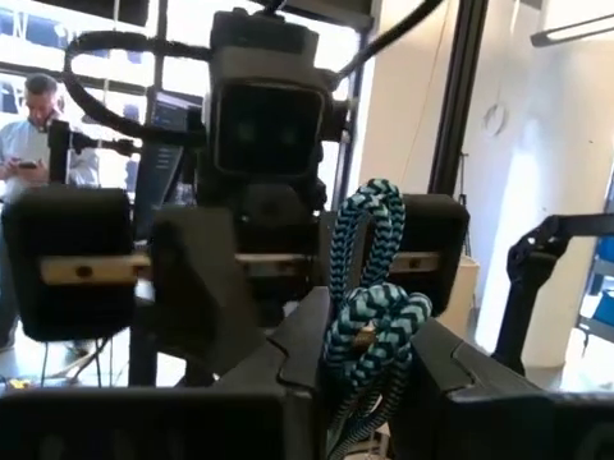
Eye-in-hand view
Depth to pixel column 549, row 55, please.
About 286.4 centimeters.
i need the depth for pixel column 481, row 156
About 316.4 centimeters.
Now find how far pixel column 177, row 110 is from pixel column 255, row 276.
About 98.5 centimeters.
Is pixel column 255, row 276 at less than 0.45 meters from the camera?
Yes.
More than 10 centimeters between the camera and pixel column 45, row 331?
Yes.
